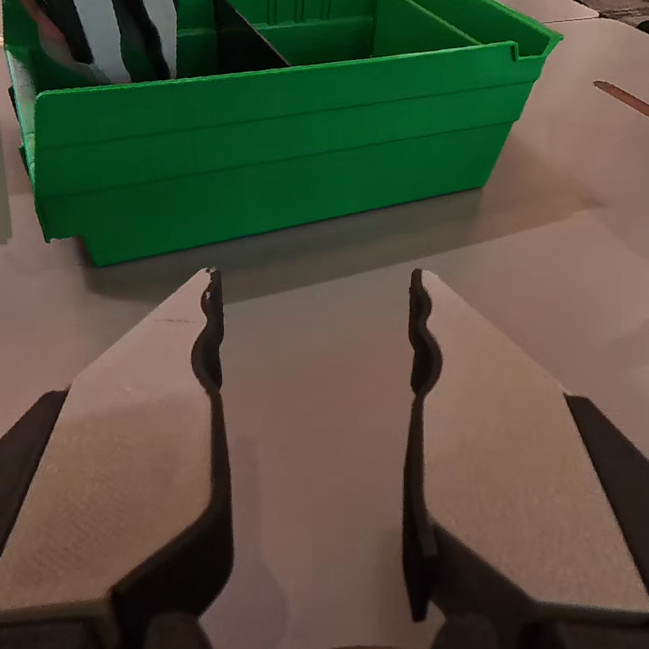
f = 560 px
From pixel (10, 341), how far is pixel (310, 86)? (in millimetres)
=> 189
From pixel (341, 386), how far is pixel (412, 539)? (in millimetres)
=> 85
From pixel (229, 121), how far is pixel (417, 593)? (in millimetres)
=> 219
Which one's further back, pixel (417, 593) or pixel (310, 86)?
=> pixel (310, 86)
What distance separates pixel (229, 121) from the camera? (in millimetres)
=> 269
